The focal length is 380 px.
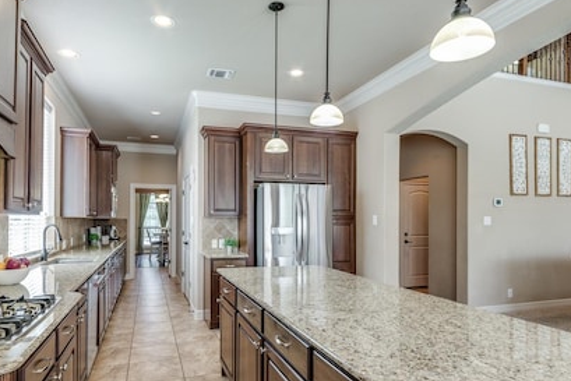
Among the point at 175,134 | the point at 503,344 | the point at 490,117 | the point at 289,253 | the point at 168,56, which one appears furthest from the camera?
the point at 175,134

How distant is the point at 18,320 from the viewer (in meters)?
1.35

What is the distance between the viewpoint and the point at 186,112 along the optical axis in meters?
5.78

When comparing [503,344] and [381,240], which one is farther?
[381,240]

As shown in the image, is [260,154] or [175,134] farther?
[175,134]

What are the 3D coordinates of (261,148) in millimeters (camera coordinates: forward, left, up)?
(4788, 318, 516)

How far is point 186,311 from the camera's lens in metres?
5.15

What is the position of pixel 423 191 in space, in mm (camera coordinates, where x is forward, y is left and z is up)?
(7715, -2712, -52)

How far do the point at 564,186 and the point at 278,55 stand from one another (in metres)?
4.88

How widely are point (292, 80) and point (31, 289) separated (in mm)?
3538

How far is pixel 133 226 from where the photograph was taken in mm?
7869

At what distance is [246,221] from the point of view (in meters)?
4.70

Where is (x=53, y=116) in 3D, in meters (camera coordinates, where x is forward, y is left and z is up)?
(4.28, 2.72, 0.86)

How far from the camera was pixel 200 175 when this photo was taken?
4.96 m

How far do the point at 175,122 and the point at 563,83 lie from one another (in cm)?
612

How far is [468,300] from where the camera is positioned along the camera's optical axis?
520 cm

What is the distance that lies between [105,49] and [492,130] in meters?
5.03

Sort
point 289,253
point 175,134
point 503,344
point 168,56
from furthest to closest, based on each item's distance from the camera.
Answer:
point 175,134, point 289,253, point 168,56, point 503,344

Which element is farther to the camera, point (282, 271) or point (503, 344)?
point (282, 271)

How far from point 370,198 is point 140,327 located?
3323 mm

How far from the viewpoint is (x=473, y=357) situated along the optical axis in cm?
115

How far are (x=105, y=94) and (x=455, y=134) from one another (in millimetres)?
4741

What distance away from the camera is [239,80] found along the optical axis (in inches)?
181
